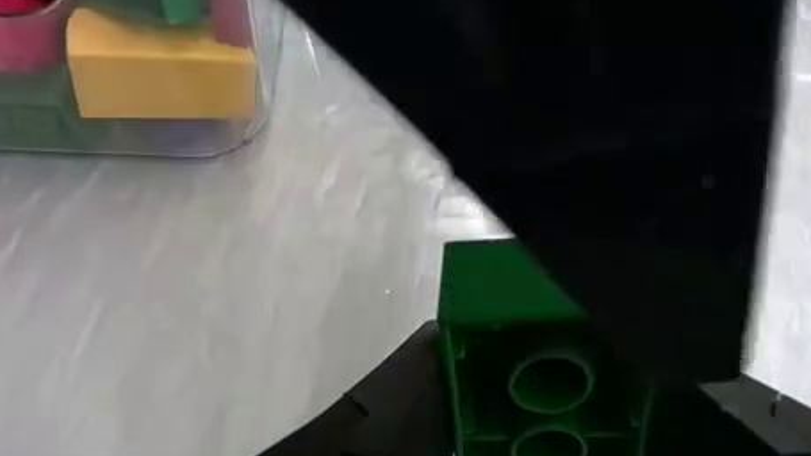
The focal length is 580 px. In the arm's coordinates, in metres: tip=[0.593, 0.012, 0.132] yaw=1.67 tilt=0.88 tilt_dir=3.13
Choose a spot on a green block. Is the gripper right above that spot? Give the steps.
Green block: pixel (548, 401)
Going straight down, the gripper lands at: (539, 351)
Gap right in the picture ≈ -0.001 m
Gap up in the picture ≈ -0.014 m
Picture right, in the arm's axes = (cos(yaw), sin(yaw)) = (cos(1.67), sin(1.67)) = (-0.099, 0.995)
Picture up, in the arm's axes = (-sin(yaw), cos(yaw)) = (-0.995, -0.099)
Move = gap right × picture right + gap up × picture up = -0.001 × (-0.099, 0.995) + (-0.014) × (-0.995, -0.099) = (0.014, 0.000) m
Goal = tip + move = (0.593, 0.012) + (0.014, 0.000) = (0.607, 0.012) m
Length of the move = √(0.014² + 0.000²) = 0.014 m
Lined up (within 0.02 m)? 0.014 < 0.02, so yes
